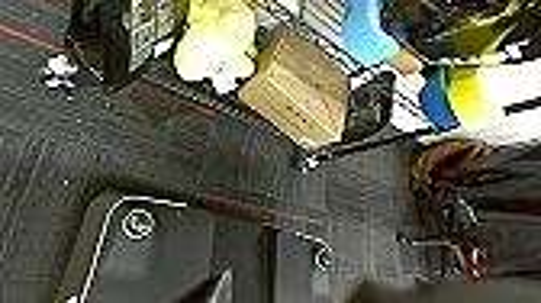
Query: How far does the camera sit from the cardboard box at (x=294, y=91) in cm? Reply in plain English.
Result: The cardboard box at (x=294, y=91) lies at roughly 79.7 cm from the camera.
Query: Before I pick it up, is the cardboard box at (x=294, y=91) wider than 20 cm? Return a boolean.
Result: True
